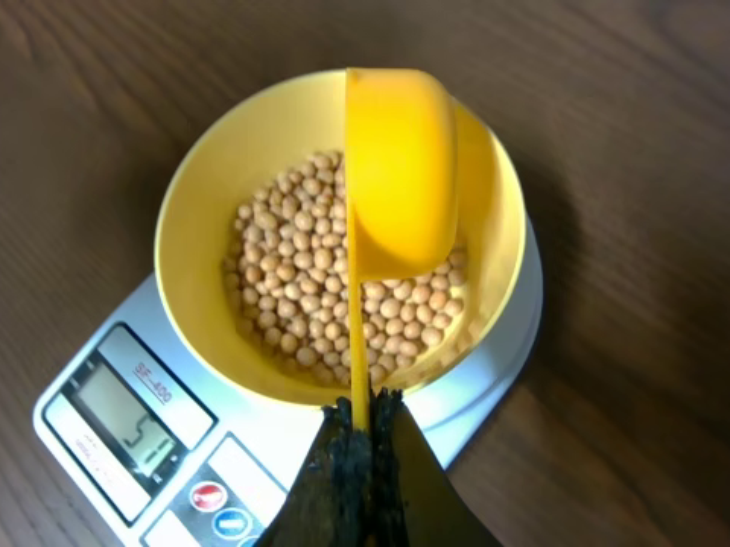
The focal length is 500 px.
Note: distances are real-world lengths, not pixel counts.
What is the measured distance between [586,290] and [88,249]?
25.1cm

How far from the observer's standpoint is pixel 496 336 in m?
0.185

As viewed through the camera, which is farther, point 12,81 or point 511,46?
point 12,81

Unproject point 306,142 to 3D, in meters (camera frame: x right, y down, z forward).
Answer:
(-0.023, -0.051, 0.192)

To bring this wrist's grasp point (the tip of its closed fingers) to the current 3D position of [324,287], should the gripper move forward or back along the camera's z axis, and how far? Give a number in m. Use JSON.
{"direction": "forward", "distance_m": 0.092}

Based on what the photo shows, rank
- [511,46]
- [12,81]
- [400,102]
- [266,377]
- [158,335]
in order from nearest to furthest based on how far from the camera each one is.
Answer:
[400,102] → [266,377] → [158,335] → [511,46] → [12,81]

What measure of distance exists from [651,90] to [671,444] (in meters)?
0.178

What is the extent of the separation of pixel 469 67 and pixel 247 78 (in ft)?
0.422

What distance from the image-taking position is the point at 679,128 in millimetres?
252

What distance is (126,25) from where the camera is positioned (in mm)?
314

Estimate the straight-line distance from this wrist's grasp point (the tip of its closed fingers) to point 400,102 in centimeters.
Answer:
8.4

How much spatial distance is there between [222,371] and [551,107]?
21.8 centimetres

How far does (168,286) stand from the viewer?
0.157 metres

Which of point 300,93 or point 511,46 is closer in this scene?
point 300,93

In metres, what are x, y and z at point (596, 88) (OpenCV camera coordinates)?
(0.124, -0.099, 0.264)

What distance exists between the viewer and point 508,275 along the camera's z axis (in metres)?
0.146

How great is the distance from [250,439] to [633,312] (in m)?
0.174

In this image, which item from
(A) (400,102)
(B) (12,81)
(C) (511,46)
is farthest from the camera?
(B) (12,81)

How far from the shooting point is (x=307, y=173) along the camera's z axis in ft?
0.653

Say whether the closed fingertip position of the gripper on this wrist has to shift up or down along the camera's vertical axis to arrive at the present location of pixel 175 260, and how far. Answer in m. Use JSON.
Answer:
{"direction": "up", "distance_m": 0.039}

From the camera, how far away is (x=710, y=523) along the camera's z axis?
0.192m

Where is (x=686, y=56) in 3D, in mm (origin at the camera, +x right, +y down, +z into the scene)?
(173, -117, 267)

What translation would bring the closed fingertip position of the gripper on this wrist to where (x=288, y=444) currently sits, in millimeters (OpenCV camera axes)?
(-28, 33, 98)

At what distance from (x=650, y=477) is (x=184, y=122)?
288 mm

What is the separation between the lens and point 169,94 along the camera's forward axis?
0.952 ft

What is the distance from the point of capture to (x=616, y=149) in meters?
0.251

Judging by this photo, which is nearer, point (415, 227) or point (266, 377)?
point (415, 227)
